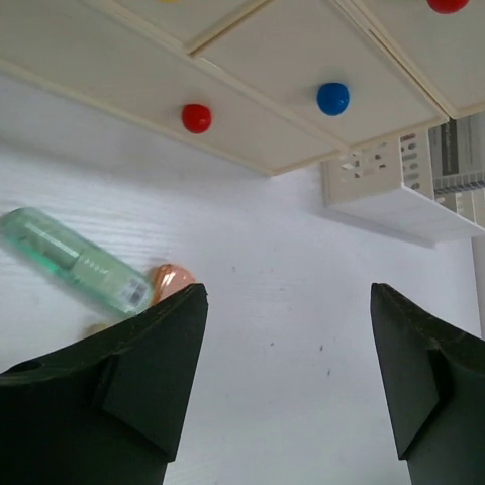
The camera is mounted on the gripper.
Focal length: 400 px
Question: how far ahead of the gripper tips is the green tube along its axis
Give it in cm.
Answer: 4.5

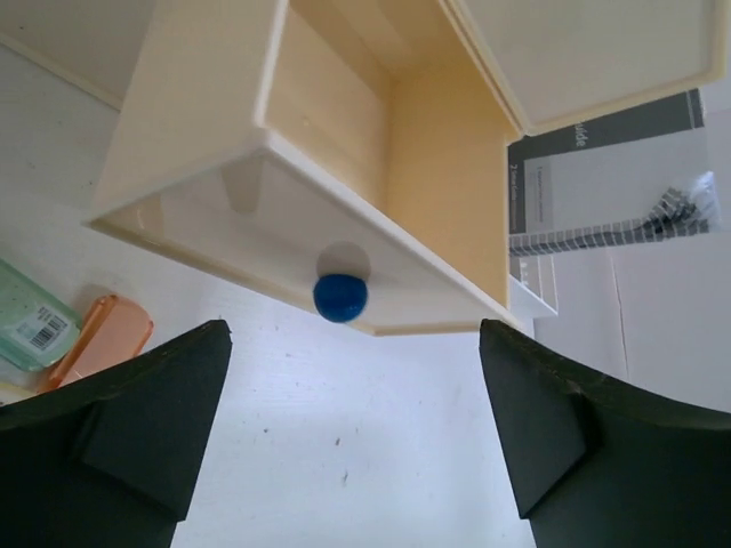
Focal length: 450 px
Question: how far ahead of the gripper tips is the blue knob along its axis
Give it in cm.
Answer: 0.8

